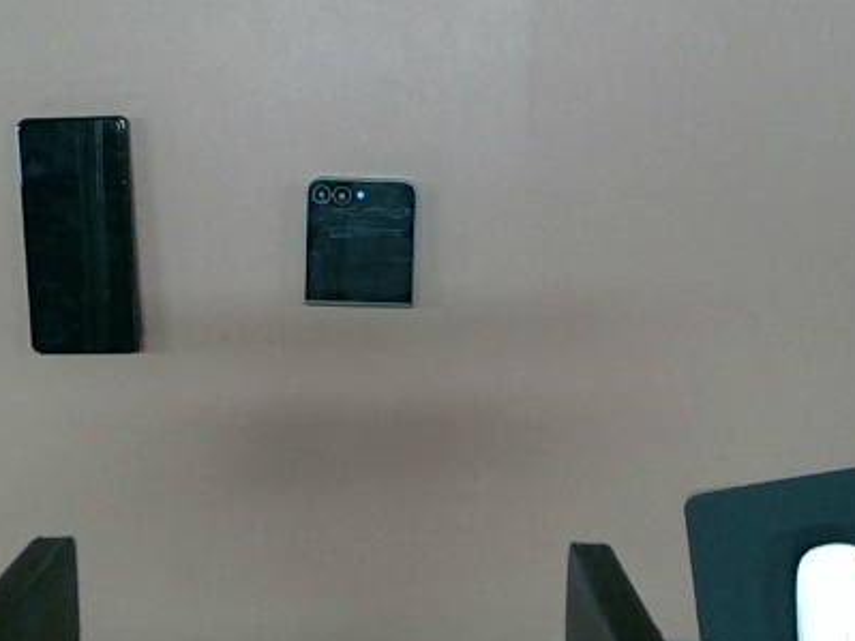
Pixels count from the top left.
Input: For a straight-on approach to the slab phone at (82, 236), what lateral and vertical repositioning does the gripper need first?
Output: Left: 0.185 meters, up: 0.035 meters.
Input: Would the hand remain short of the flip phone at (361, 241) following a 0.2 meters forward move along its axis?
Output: Yes.
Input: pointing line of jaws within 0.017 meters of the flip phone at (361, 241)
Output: No.
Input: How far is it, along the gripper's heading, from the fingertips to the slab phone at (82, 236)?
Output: 0.387 meters.
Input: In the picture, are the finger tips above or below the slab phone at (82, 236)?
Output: Below.
